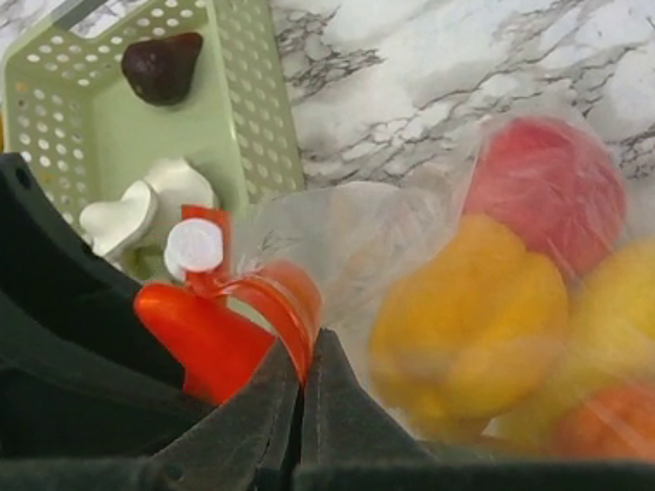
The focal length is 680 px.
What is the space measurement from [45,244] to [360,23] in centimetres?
30.1

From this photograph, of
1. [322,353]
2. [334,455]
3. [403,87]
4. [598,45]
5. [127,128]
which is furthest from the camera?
[127,128]

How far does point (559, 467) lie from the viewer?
1.31 inches

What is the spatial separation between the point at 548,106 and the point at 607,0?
64mm

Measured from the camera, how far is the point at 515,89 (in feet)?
1.270

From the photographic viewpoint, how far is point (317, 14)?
47.4 centimetres

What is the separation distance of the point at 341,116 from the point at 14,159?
26.2 centimetres

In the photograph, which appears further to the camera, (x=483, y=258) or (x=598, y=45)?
(x=598, y=45)

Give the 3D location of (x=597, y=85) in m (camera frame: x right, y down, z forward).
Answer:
(0.145, -0.086, 0.362)

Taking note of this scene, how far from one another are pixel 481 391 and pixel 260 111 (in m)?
0.248

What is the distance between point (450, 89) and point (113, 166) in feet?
0.961

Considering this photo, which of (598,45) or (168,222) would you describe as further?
(168,222)

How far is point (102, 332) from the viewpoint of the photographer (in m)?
0.225

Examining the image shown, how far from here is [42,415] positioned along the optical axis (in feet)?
0.605

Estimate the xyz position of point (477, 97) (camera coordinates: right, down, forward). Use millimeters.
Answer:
(89, -87, 399)

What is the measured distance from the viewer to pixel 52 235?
216 millimetres

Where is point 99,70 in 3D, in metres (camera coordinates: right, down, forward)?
(-0.185, -0.143, 0.555)

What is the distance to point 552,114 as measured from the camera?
14.68 inches

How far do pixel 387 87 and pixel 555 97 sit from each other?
0.108 metres

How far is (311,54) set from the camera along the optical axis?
0.471 meters

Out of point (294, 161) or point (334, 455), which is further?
point (294, 161)

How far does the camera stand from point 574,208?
295mm

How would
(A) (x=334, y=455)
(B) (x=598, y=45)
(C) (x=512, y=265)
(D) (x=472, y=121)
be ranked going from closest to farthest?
(A) (x=334, y=455) → (C) (x=512, y=265) → (B) (x=598, y=45) → (D) (x=472, y=121)
